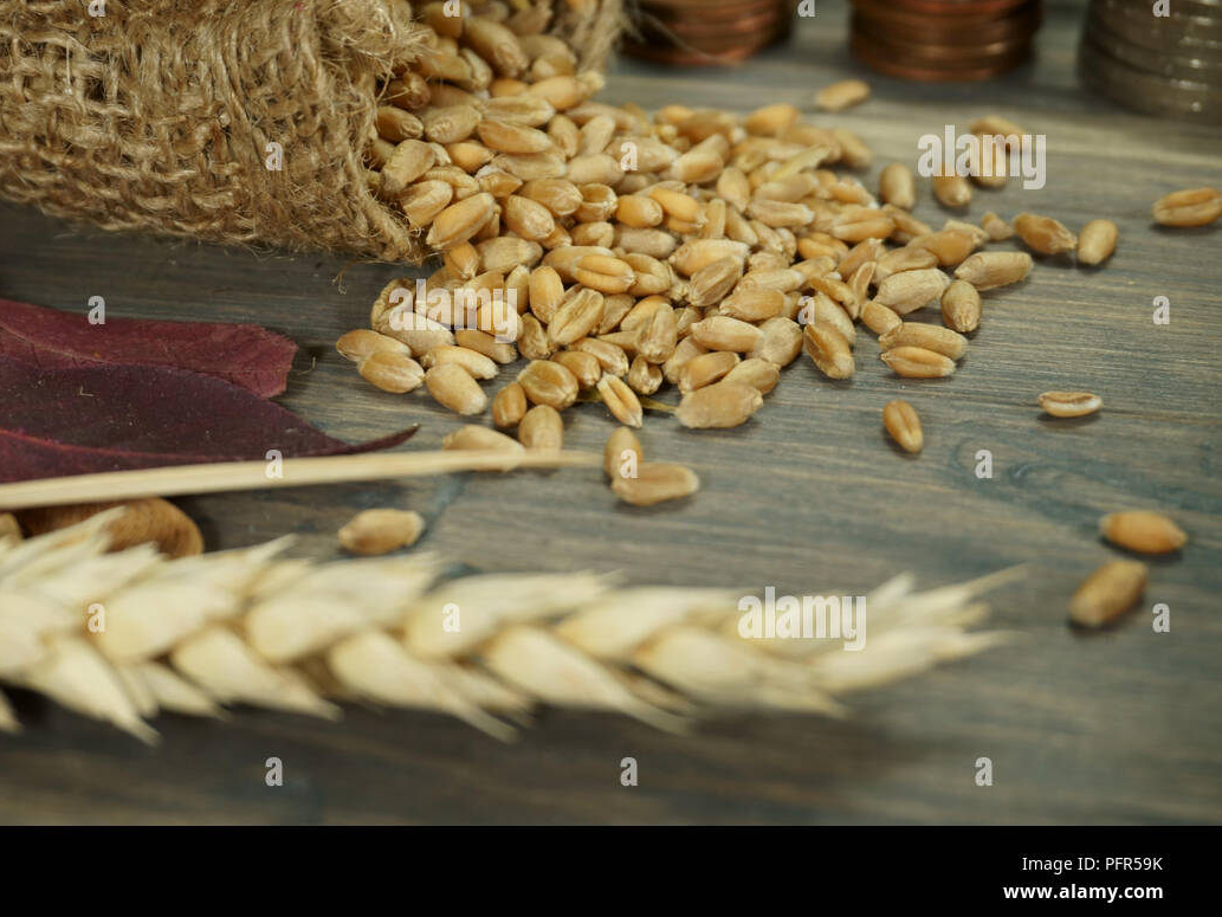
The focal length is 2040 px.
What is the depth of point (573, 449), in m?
0.167
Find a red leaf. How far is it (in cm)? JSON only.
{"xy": [49, 417], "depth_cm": 16.2}
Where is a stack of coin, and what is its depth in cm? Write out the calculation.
Location: (943, 8)
Edge pixels: (848, 2), (1039, 13)
Span in the image = √((1039 − 848)² + (13 − 2)²) = 191 px
Physical span ≈ 2.0 cm
Depth = focal length × physical span ÷ span in the image = 2040 × 2.0 ÷ 191 = 21.4 cm
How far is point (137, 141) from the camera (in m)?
0.178
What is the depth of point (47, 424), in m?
0.161
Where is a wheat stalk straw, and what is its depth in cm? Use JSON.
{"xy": [292, 630], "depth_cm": 14.1}
